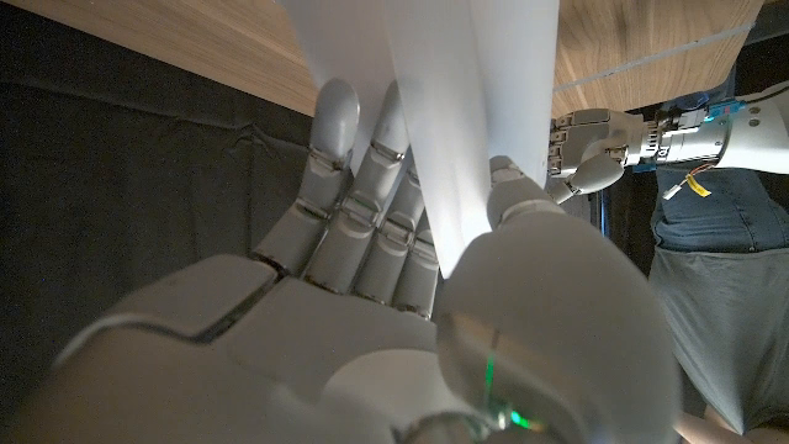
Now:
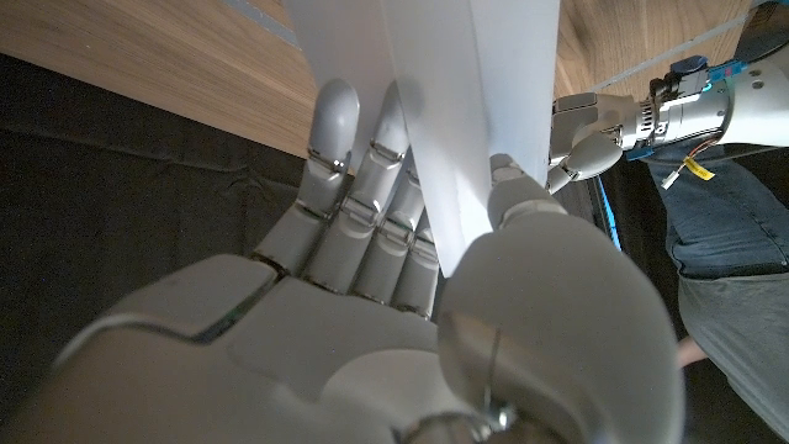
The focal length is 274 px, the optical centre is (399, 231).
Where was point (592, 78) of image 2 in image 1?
[595, 66]
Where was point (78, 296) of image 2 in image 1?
[111, 243]
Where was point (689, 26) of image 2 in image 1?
[695, 29]
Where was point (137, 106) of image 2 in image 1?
[141, 59]
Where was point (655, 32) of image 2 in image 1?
[660, 31]
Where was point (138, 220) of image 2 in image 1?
[154, 175]
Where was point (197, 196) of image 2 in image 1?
[205, 153]
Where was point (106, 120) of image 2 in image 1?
[114, 74]
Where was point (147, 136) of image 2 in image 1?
[154, 91]
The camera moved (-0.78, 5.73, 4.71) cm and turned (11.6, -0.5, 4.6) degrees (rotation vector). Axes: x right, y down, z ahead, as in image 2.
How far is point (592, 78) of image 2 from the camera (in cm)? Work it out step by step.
Match in image 1: (595, 66)
Lens distortion: small, but non-square pixels can throw off triangulation
Depth ≈ 49.0 cm
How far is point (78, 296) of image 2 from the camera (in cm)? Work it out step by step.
Match in image 1: (111, 243)
Lens distortion: small
With the camera's turn undone = (111, 243) rotated by (-11.6, 0.5, -4.6) degrees = (109, 324)
Parallax in x = 109 − 78 = 31 px
Pixels from centre = 109 − 399 = -290 px
Depth = (focal length × move right − pixels from centre × move ahead) / parallax = (274 × (-0.78) − (-290) × 4.71) / 31 = (-213.72 − (-1365.9)) / 31 = 1152.18 / 31 = 37.2 cm
